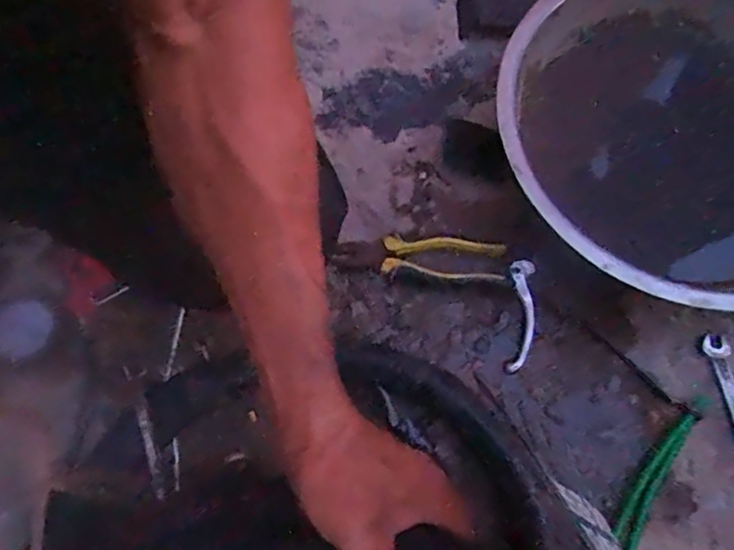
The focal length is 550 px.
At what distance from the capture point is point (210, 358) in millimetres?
548

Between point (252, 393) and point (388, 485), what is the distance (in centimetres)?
25.9

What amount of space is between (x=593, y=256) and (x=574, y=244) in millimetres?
19

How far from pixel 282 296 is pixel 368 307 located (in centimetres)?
26.9

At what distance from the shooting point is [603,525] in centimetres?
49.5

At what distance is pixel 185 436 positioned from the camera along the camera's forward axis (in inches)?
20.47

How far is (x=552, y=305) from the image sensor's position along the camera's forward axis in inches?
22.06

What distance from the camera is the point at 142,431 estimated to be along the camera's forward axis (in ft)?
1.694

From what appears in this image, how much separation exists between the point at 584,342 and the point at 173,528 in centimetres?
42.6

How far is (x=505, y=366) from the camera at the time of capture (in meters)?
0.546

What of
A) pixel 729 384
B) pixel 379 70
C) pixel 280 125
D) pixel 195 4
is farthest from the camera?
pixel 379 70

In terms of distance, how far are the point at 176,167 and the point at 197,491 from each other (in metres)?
0.325

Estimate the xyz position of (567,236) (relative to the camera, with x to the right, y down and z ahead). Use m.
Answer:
(0.176, -0.034, 0.481)

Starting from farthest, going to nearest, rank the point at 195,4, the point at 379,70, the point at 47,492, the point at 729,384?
the point at 379,70 → the point at 729,384 → the point at 47,492 → the point at 195,4

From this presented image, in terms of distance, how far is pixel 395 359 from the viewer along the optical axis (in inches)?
21.85

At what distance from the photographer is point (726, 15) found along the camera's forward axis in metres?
0.568

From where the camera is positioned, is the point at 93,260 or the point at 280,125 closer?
the point at 280,125

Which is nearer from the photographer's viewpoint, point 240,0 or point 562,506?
point 240,0

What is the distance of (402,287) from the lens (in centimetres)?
56.6

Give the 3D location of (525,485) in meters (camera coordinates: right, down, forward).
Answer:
(0.146, 0.194, 0.505)

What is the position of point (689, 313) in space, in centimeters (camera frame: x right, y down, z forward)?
(33.8, 4.1, 57.2)

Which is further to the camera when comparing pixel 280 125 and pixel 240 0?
pixel 280 125

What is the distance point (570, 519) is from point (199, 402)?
0.361m
